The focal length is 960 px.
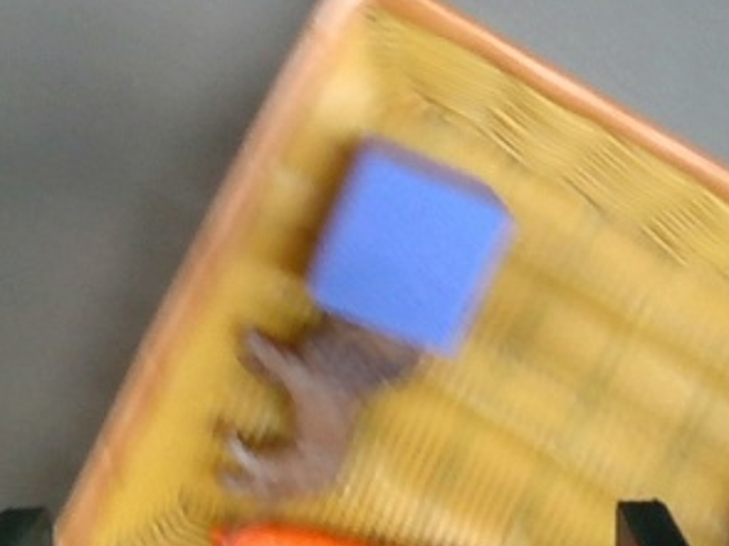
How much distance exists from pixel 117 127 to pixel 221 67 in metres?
0.051

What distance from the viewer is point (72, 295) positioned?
1.378 ft

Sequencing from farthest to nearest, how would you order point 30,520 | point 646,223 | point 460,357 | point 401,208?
point 460,357 > point 646,223 > point 401,208 > point 30,520

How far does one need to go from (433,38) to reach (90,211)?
0.170 metres

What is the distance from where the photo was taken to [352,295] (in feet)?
1.188

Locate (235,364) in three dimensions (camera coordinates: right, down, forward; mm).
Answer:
(-55, 38, 418)

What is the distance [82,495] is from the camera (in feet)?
1.217

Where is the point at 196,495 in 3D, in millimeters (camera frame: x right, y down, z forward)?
(-74, 97, 436)

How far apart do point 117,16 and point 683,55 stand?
24.8 centimetres

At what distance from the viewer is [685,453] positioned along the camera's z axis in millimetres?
435

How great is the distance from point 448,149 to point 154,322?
0.148m

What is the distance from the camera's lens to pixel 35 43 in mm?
407

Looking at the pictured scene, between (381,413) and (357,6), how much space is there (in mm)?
183

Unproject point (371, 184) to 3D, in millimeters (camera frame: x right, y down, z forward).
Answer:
(3, -33, 354)

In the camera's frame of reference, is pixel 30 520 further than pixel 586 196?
No

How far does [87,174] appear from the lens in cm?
41.4

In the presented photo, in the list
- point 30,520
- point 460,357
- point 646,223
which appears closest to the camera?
point 30,520

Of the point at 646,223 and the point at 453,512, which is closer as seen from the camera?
the point at 646,223

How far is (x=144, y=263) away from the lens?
1.375 ft

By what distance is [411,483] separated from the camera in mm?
437

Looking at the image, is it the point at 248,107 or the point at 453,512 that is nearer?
the point at 248,107

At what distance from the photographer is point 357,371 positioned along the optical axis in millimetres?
403

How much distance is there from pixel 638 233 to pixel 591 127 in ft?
0.260
